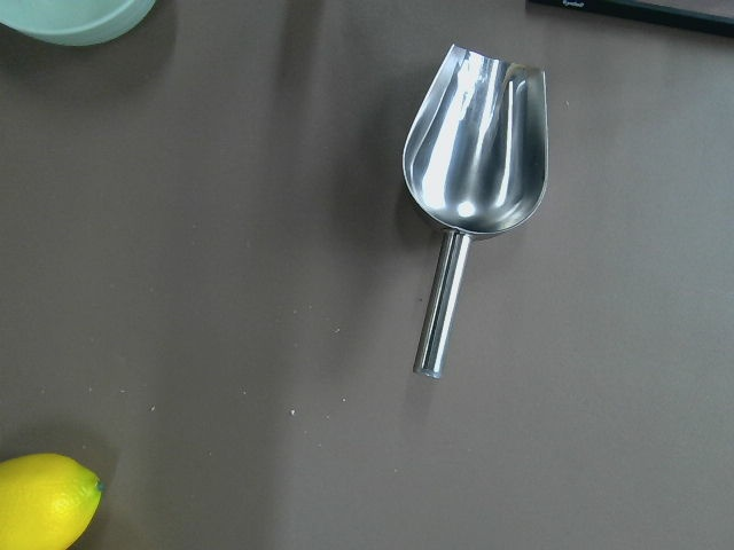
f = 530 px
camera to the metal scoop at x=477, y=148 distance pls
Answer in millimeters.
373
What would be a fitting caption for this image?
A gleaming scoop and a bright lemon share a plain tabletop.
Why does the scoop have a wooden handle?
The handle isn't wooden; it's shiny metal like the rest of the scoop.
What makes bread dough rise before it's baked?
Gas produced by yeast
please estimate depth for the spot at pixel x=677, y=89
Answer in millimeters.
403
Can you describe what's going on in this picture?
A few objects are spread out on a plain grey-brown surface seen from above, with a shiny metal scoop near the middle. A yellow lemon sits at the lower left, and part of a pale green rounded object shows at the upper left. A black strip with small light lettering runs along the top right edge, and a few tiny pale specks dot the surface.
